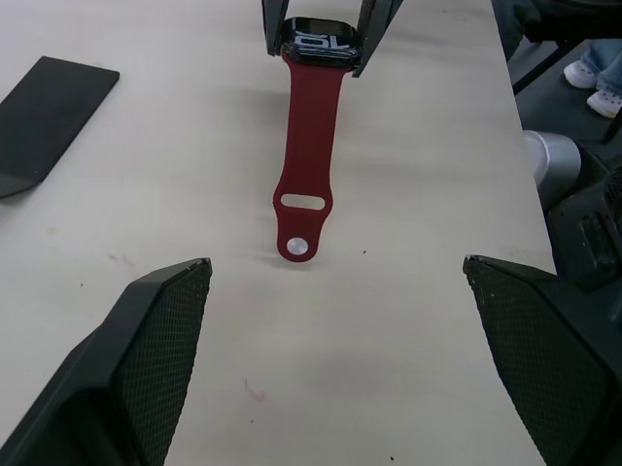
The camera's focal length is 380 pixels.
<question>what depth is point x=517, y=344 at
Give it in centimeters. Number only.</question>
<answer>7.8</answer>
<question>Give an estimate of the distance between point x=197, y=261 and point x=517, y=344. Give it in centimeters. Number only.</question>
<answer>7.7</answer>
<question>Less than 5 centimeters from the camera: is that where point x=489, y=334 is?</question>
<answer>no</answer>
